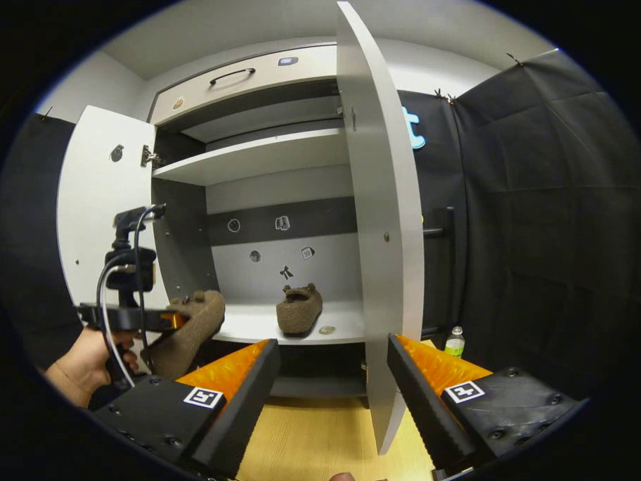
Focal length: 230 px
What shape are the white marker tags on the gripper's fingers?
Roughly square
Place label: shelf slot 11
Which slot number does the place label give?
Slot 11
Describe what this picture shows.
A wide-angle view past two black and orange gripper fingers shows an open cabinet with a brown shoe-like item on a shelf, while a hand at the left holds another device near a similar brown item.
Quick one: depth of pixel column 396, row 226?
~13.8 cm.
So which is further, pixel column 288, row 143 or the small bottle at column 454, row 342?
The small bottle at column 454, row 342.
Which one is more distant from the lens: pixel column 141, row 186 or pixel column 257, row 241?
Pixel column 257, row 241.
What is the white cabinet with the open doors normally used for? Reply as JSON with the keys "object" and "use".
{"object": "cabinet", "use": "storing things on shelves behind doors"}
